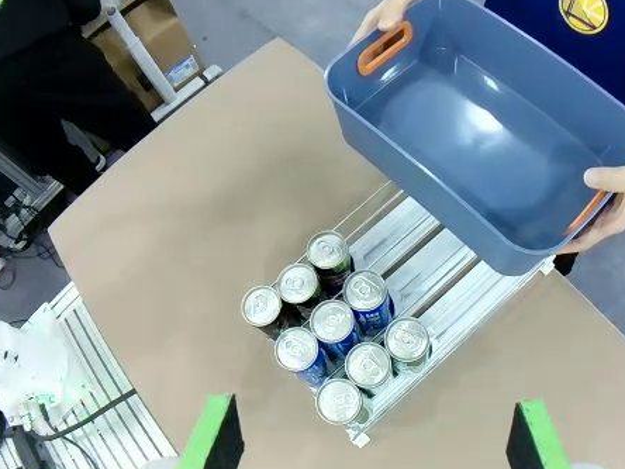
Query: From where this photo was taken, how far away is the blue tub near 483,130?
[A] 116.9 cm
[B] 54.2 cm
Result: B
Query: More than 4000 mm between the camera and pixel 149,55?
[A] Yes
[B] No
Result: B
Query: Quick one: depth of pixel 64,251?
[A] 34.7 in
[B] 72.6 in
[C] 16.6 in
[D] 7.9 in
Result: A
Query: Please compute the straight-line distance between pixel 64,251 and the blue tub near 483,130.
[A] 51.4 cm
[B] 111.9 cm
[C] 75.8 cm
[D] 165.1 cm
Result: C
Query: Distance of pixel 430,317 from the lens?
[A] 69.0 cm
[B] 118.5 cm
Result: A
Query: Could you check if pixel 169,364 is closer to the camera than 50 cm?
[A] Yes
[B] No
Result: B
